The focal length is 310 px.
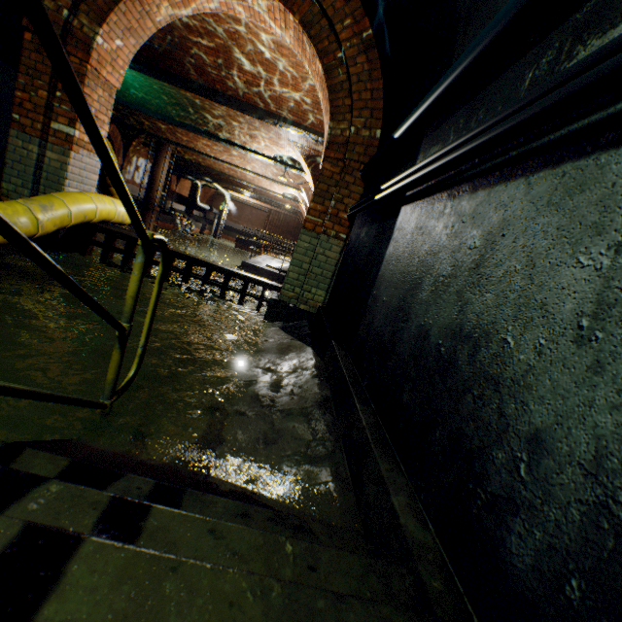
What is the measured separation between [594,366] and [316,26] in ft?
16.3

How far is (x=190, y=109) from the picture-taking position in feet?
38.8

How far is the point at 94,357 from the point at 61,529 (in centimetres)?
247

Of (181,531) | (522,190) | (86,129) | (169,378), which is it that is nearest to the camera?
(181,531)

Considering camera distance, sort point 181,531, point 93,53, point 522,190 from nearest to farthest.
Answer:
point 181,531
point 522,190
point 93,53

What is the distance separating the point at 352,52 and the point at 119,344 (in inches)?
171

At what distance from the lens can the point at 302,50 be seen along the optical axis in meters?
4.35

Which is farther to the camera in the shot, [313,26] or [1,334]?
[313,26]

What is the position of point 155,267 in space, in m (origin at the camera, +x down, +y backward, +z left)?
(-0.84, -6.01, 3.02)

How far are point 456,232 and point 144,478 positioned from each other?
1609 mm

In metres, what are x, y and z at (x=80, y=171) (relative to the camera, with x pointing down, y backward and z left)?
(-1.97, -4.39, 3.26)

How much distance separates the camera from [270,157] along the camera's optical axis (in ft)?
44.4

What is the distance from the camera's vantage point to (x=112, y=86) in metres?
4.46

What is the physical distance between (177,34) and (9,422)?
8.73 m

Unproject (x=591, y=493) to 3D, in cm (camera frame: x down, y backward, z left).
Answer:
(35, -60, -54)

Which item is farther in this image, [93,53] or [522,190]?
[93,53]

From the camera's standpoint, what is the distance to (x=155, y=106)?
12.5 meters

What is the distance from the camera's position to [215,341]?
11.2ft

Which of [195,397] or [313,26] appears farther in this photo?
[313,26]

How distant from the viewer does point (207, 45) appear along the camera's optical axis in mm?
7000

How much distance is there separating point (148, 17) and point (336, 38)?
102 inches

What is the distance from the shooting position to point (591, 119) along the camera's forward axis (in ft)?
2.88

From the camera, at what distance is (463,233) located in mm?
1382
